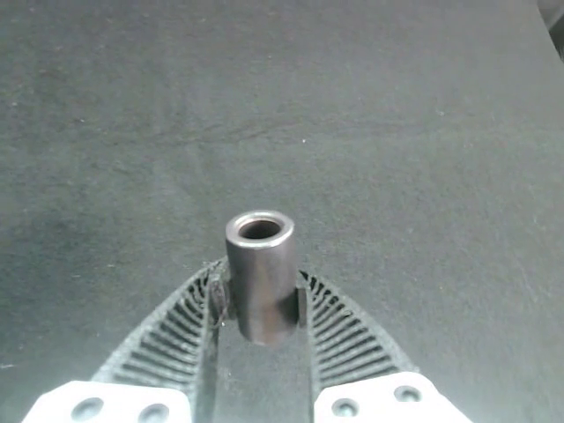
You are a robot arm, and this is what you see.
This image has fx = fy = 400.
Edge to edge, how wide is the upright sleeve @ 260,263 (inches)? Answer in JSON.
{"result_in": 0.8}
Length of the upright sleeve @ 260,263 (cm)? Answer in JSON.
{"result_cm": 4.2}
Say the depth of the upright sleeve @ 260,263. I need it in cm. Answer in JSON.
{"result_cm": 11.1}
